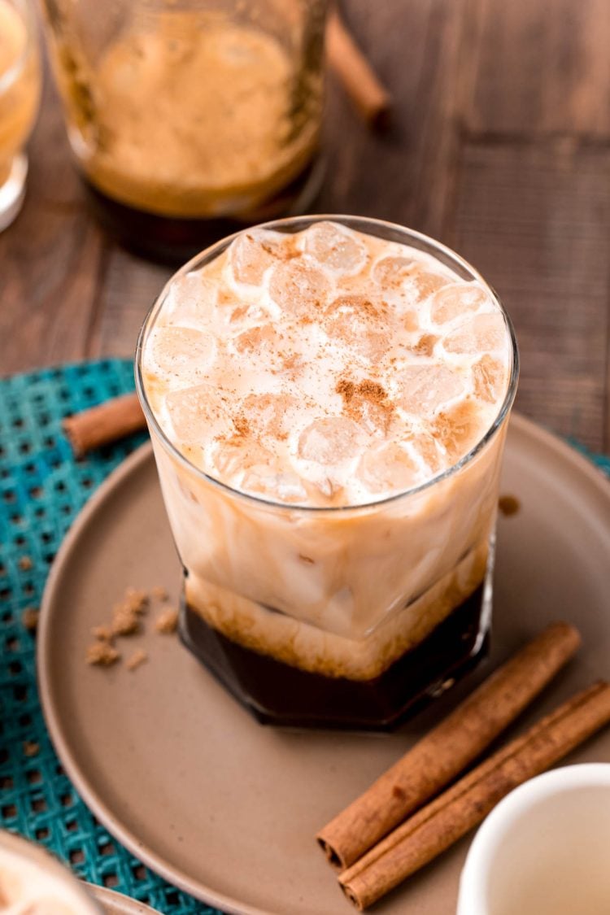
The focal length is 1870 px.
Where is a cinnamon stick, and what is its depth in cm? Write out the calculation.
Location: (448, 747)
Edges: (328, 856), (574, 629)
Apparent span = √((574 − 328)² + (856 − 629)²) = 335 px
True span ≈ 8.3 cm
Depth = focal length × true span ÷ apparent span = 1870 × 8.3 ÷ 335 = 46.3 cm
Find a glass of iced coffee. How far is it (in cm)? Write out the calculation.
Location: (330, 462)
Edges: (319, 217), (345, 725)
Apparent span = √((345 − 319)² + (725 − 217)²) = 509 px
True span ≈ 11.6 cm
Depth = focal length × true span ÷ apparent span = 1870 × 11.6 ÷ 509 = 42.6 cm
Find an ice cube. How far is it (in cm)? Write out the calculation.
Location: (407, 277)
Edges: (374, 267), (445, 285)
Apparent span = √((445 − 374)² + (285 − 267)²) = 73 px
True span ≈ 1.7 cm
Depth = focal length × true span ÷ apparent span = 1870 × 1.7 ÷ 73 = 43.5 cm
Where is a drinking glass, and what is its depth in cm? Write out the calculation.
Location: (337, 568)
Edges: (337, 725), (340, 220)
Apparent span = √((340 − 337)² + (725 − 220)²) = 505 px
True span ≈ 11.8 cm
Depth = focal length × true span ÷ apparent span = 1870 × 11.8 ÷ 505 = 43.7 cm
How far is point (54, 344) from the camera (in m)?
0.612
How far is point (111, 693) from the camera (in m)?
0.480
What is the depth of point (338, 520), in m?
0.398
